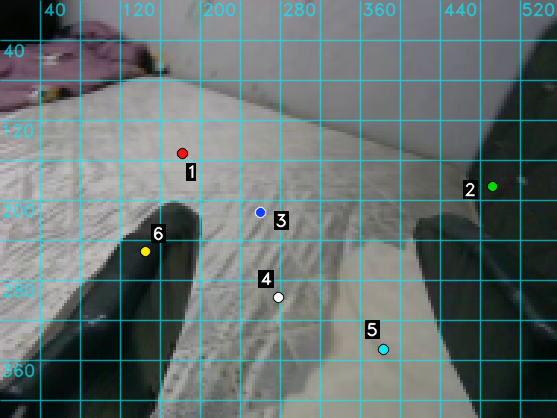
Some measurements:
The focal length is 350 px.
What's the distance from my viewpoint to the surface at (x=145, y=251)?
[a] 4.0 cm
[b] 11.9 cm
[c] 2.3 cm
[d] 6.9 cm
[d] 6.9 cm
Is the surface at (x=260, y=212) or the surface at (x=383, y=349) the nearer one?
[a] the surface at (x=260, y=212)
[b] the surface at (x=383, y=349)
[b] the surface at (x=383, y=349)
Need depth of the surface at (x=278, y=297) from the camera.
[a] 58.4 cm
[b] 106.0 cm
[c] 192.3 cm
[a] 58.4 cm
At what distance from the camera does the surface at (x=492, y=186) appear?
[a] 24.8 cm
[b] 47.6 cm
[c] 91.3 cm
[c] 91.3 cm
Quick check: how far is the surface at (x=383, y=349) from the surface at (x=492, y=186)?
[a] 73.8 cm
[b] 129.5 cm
[a] 73.8 cm
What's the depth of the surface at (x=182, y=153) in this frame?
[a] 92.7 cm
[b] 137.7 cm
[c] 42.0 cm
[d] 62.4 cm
[a] 92.7 cm
